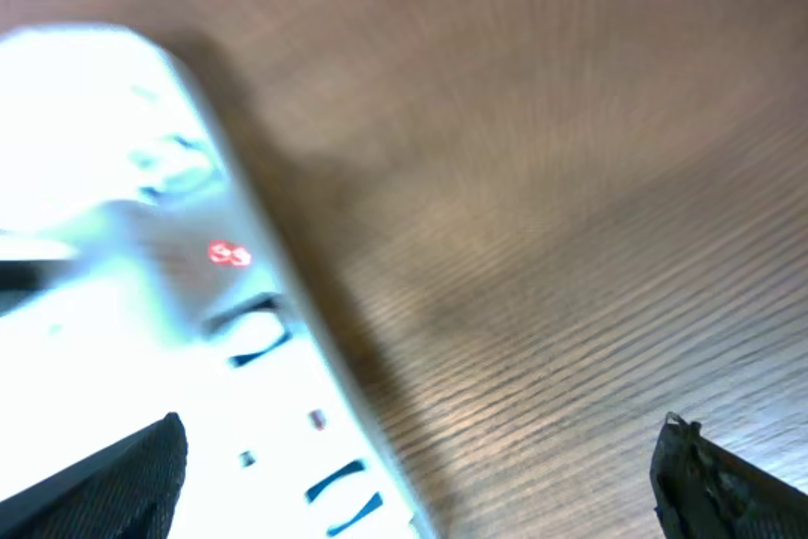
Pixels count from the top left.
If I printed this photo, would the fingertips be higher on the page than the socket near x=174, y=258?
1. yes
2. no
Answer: 2.
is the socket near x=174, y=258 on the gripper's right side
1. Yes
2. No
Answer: 2.
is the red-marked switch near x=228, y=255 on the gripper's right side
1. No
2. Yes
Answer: 1.
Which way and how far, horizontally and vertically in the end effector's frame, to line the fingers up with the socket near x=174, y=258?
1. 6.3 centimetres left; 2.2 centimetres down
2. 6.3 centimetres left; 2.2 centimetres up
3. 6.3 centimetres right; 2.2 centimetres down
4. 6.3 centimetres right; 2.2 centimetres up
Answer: 2.
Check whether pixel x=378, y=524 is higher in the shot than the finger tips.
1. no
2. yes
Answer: 1.
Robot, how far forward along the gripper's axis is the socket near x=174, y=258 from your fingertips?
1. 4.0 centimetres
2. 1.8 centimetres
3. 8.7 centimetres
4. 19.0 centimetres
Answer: 1.
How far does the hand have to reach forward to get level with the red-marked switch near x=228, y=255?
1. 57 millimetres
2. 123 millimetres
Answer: 1.
